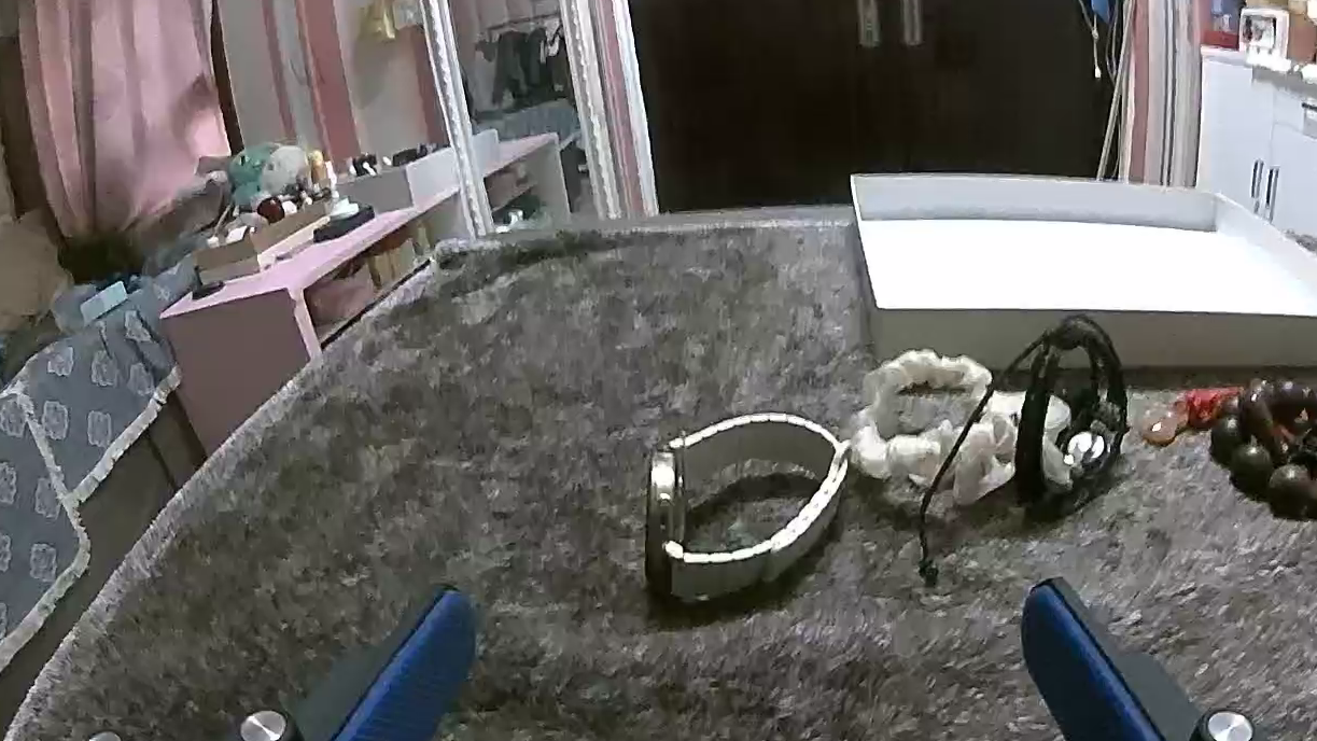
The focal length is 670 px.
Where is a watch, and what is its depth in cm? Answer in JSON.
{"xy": [776, 438], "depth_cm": 24.3}
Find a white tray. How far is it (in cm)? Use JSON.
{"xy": [974, 263], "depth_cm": 40.8}
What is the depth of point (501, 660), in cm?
18.1
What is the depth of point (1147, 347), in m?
0.28
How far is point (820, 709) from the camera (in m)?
0.16
